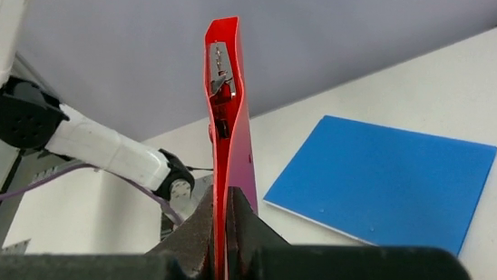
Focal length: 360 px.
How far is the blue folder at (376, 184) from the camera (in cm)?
58.1
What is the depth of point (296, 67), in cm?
82.5
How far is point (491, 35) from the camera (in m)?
0.73
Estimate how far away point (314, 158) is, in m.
0.69
